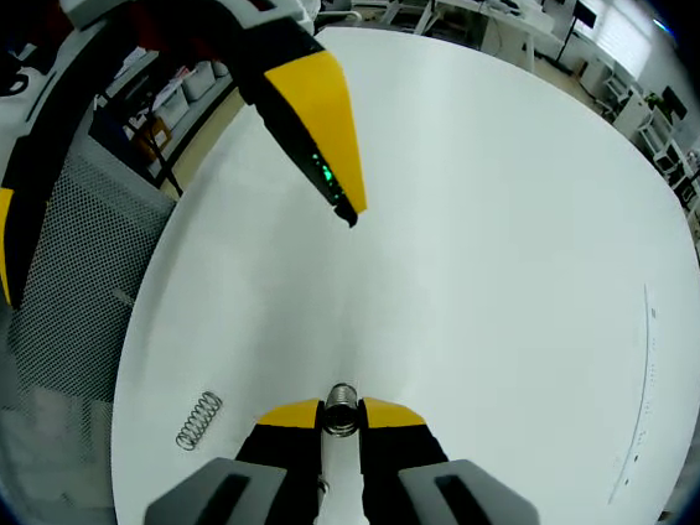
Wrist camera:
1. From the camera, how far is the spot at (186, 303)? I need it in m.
0.177 m from the camera.
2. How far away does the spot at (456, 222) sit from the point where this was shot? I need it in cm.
The depth is 20.0 cm.
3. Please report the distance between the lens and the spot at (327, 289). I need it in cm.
It's roughly 18.1 cm from the lens.
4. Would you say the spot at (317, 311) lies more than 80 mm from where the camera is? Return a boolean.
True
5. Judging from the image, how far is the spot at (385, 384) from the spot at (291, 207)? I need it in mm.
They're about 152 mm apart.
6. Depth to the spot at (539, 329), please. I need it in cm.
The depth is 16.5 cm.
